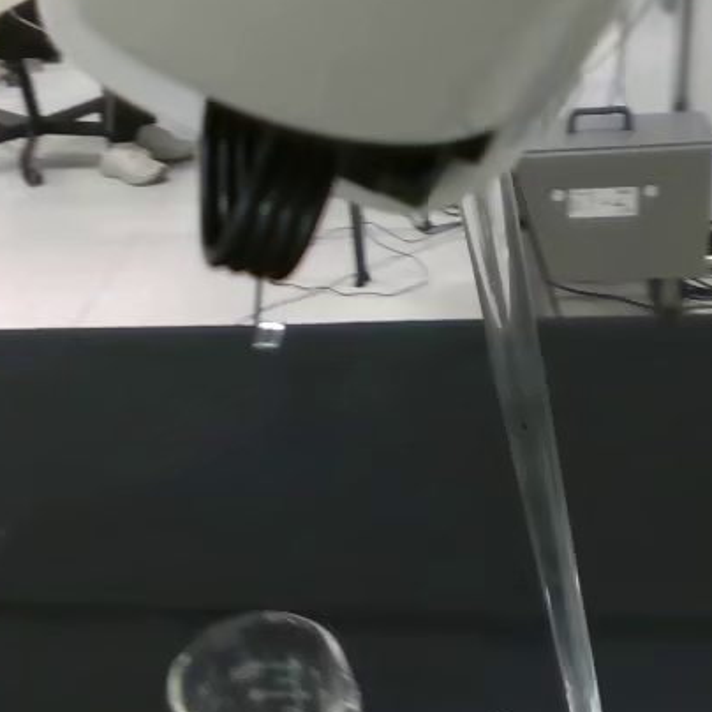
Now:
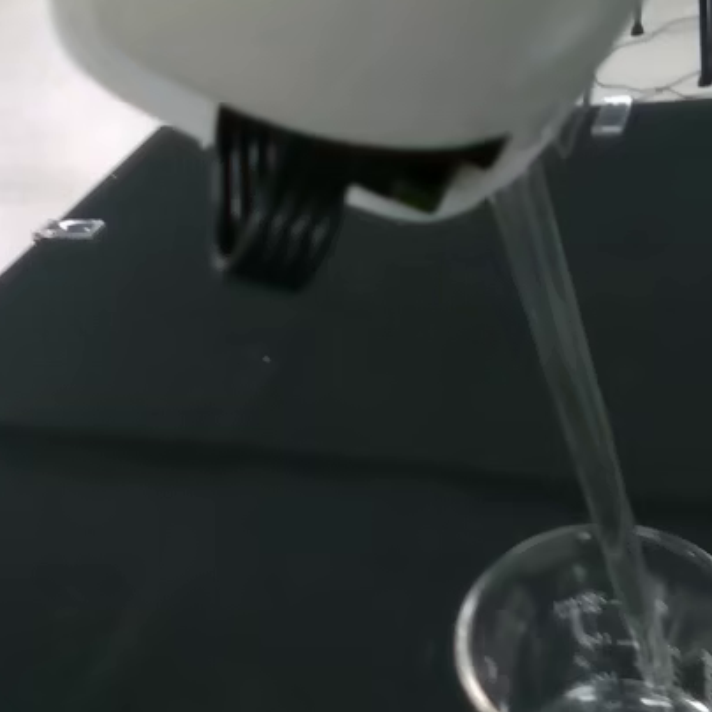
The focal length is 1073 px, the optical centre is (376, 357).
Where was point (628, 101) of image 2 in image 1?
[279, 326]
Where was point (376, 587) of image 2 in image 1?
[102, 694]
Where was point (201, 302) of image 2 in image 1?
out of view
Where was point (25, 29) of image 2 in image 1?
out of view
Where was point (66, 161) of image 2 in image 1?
out of view
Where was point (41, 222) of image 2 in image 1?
out of view
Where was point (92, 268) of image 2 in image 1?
out of view
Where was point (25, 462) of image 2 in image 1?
out of view
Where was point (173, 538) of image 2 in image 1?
out of view
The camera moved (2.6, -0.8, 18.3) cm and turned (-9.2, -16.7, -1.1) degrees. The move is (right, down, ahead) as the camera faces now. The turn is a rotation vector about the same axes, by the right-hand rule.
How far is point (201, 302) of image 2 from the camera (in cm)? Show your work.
Match in image 1: out of view, so can't triangulate
Depth by eye ≈ 58.8 cm
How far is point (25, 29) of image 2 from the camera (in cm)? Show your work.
Match in image 1: out of view, so can't triangulate
Depth by eye ≈ 360.6 cm
